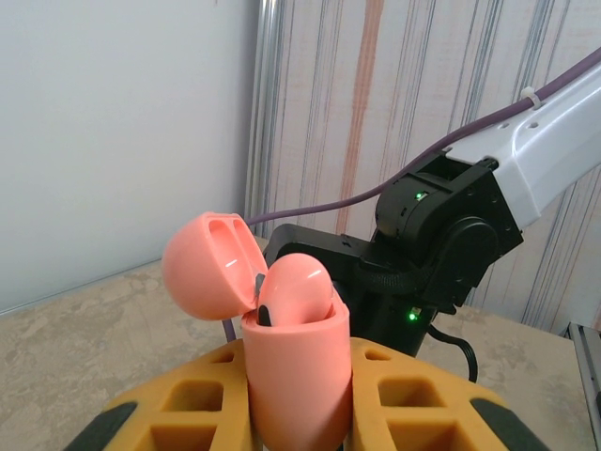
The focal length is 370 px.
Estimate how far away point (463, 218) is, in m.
0.214
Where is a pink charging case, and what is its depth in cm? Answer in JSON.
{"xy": [299, 371], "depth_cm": 6.6}
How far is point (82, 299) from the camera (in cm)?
57.0
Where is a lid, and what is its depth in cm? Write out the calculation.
Location: (213, 262)
Endpoints: (190, 221), (236, 315)
Span in pixels = sqrt((236 - 190)^2 + (315 - 221)^2) = 105 px
Real span ≈ 2.2 cm
Depth = focal length * real span / span in pixels = 370 * 2.2 / 105 = 7.8 cm
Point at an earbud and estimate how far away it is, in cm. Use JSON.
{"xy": [297, 288], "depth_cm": 7.2}
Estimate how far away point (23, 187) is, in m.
0.573
